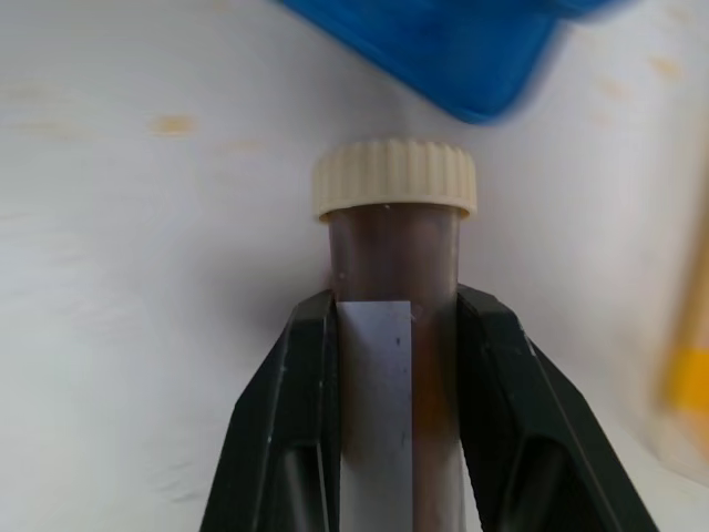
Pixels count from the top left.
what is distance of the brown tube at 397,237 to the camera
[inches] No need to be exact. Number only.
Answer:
3
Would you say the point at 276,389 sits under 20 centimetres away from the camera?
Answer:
yes
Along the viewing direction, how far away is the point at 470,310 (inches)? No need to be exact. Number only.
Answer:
3
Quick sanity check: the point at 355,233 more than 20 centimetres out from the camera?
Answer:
no
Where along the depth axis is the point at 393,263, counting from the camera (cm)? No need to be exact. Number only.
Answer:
8
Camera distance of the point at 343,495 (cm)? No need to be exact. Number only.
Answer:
8
